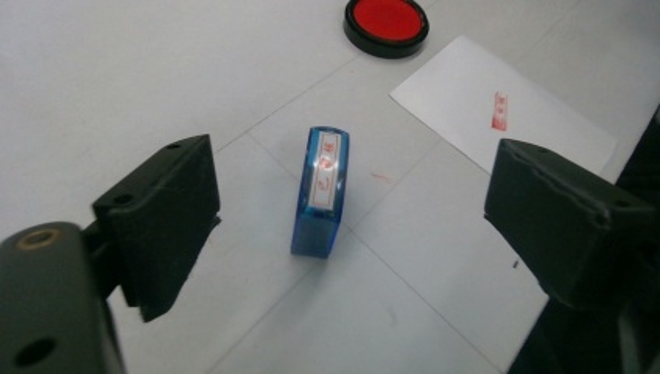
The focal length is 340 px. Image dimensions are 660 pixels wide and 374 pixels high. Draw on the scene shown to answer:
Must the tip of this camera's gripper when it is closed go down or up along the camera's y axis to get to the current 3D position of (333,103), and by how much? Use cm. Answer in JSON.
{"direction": "up", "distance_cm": 5.4}

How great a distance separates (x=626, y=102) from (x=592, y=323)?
182 millimetres

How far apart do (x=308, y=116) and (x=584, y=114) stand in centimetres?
21.7

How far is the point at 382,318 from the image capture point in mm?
173

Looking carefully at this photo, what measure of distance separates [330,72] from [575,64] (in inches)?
8.55

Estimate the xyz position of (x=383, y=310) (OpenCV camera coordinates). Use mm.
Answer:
(28, 64, 175)

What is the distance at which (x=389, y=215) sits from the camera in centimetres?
20.1

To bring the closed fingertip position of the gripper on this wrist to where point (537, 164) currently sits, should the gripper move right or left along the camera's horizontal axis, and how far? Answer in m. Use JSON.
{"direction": "right", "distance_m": 0.048}

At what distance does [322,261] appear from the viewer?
0.601 ft

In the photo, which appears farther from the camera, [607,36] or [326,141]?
[607,36]

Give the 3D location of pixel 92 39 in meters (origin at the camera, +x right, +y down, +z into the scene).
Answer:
(-0.166, -0.103, 0.235)

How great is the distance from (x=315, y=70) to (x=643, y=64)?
0.299 m

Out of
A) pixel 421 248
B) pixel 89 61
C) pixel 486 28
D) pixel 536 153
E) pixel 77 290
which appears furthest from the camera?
pixel 486 28

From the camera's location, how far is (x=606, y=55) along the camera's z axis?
0.991 ft

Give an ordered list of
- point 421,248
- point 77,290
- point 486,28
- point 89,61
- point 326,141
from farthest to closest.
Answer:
1. point 486,28
2. point 89,61
3. point 421,248
4. point 326,141
5. point 77,290

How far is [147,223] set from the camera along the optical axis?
0.222 ft

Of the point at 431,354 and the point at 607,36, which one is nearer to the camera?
the point at 431,354

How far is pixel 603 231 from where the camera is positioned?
0.067m

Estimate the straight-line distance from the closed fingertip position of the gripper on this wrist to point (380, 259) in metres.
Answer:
0.095

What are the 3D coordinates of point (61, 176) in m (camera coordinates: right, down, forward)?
(-0.149, -0.006, 0.186)

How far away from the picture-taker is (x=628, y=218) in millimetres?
66

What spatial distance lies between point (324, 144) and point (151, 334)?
120 millimetres

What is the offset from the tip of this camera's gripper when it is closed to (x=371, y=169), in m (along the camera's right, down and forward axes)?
(0.021, -0.007, 0.107)

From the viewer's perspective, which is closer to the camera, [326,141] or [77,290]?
[77,290]

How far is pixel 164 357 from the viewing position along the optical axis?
6.00 inches

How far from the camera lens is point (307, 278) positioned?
7.00 inches

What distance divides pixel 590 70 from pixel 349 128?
23.0 cm
